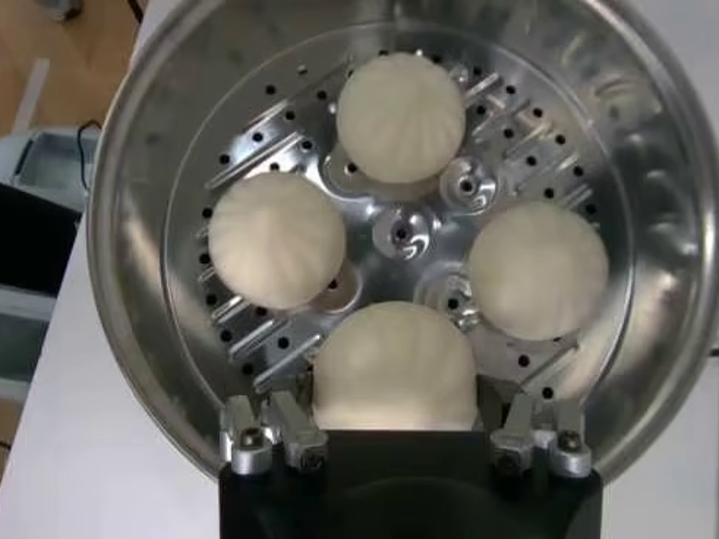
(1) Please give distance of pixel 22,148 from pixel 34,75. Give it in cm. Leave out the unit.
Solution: 44.9
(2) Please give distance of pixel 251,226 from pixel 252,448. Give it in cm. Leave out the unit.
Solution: 12.8
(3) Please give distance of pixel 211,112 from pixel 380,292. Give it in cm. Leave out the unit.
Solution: 15.5
